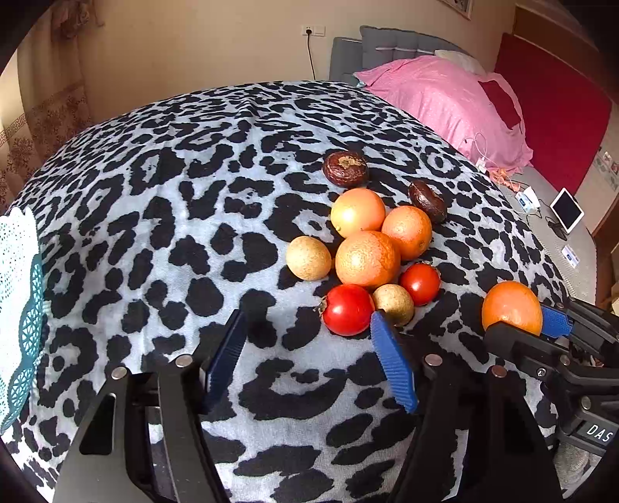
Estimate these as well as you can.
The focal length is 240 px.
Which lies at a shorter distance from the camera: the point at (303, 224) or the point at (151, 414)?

the point at (151, 414)

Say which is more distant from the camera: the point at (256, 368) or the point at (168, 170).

the point at (168, 170)

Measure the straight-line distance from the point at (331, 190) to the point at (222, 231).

101 millimeters

